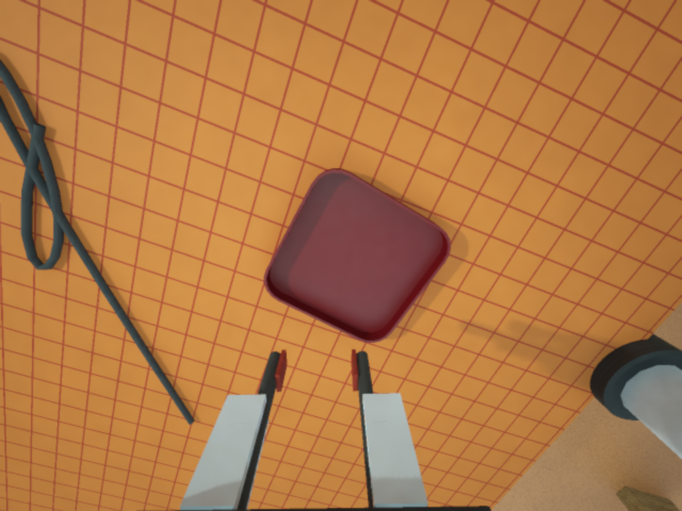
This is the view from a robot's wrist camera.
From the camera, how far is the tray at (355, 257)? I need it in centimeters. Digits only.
25.3

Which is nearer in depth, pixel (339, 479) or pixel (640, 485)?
pixel (339, 479)

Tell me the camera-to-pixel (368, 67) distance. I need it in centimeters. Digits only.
20.5

